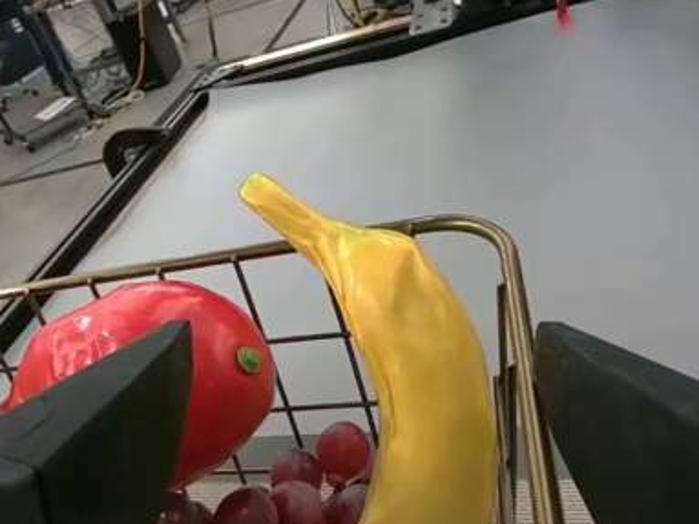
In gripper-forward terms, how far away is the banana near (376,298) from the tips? 4.7 cm.
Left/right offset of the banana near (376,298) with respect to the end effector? 0.7 cm to the right.
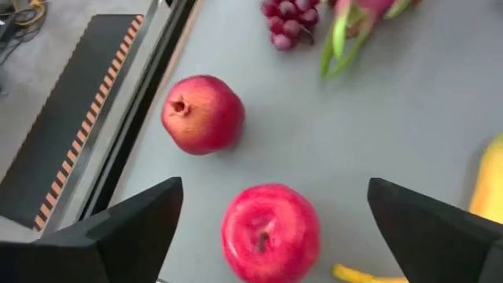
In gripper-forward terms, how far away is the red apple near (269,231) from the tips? 4.1 cm.
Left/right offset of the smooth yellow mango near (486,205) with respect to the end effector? 16.2 cm to the right.
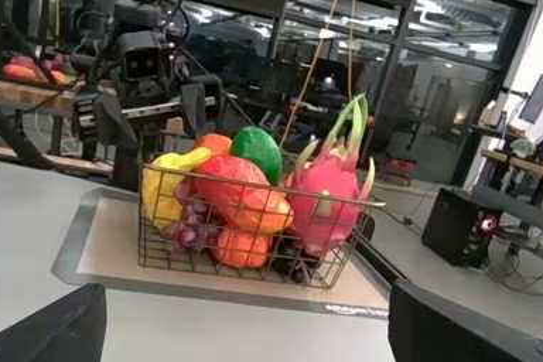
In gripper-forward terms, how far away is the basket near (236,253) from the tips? 38.8 cm.
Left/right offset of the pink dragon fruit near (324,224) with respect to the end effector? 10.9 cm to the right.
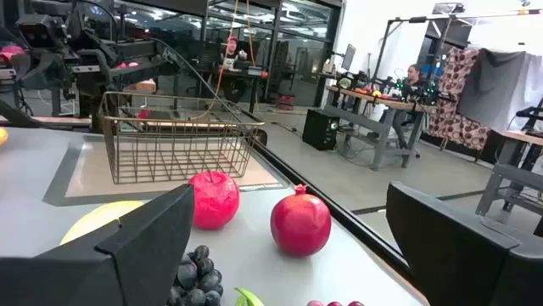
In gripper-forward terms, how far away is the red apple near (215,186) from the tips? 24.3 cm.
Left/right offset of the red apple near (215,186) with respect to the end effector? 8.6 cm to the left.
